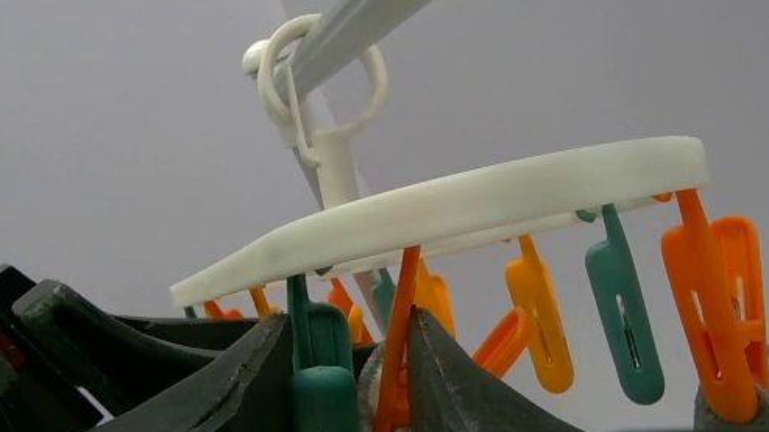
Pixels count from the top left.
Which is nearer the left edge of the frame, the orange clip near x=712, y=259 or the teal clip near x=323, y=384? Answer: The teal clip
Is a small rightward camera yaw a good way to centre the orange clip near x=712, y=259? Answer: Yes
